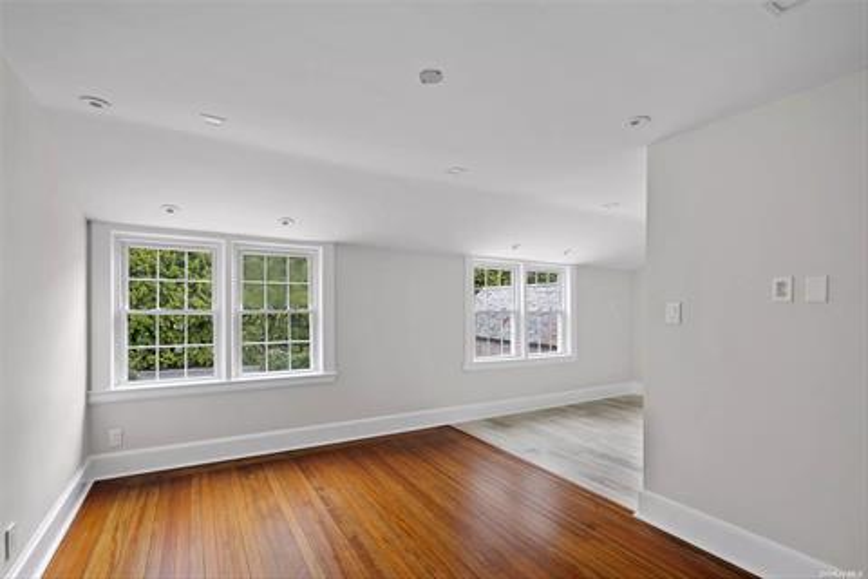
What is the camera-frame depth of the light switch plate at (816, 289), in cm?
200.2
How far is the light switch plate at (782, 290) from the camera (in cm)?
212.8
